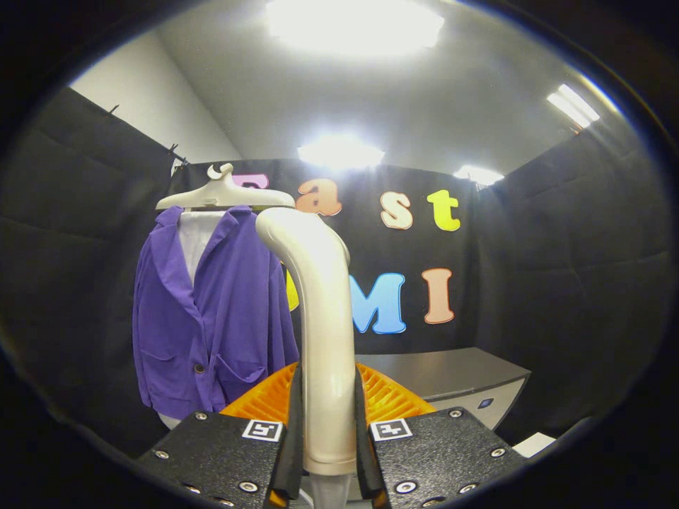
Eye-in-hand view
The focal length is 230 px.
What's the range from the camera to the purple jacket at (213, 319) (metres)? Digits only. 0.374
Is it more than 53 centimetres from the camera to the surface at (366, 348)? Yes
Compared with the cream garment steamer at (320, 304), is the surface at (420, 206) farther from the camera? Yes
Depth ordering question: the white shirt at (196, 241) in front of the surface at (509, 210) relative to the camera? Yes
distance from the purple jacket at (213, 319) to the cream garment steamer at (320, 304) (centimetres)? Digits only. 34.8
